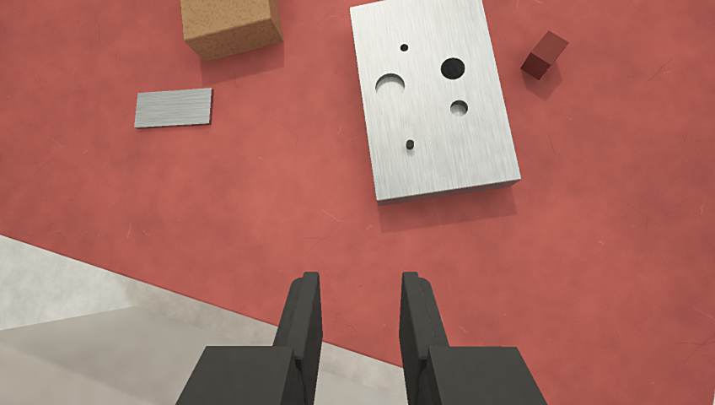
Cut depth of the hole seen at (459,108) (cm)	0.8 cm
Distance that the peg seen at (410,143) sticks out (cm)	0.6 cm
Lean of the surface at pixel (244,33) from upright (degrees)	0°
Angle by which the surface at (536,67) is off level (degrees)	90°
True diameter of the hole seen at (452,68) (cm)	1.9 cm
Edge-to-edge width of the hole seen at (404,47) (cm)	0.7 cm
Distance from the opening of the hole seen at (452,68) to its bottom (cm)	2.4 cm
